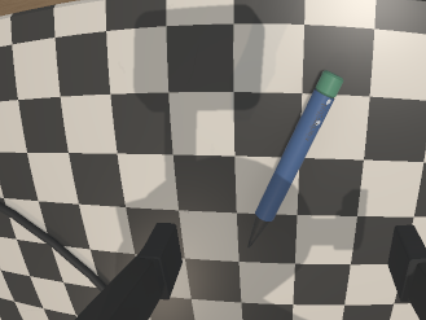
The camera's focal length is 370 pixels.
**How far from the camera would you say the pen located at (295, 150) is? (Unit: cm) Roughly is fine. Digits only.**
16

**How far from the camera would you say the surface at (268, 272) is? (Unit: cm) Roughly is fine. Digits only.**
20

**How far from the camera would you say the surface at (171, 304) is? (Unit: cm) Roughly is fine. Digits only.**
23

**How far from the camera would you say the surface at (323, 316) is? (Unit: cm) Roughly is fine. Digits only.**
21

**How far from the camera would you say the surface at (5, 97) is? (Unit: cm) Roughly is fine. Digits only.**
20

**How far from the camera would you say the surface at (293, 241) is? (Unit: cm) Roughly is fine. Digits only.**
19

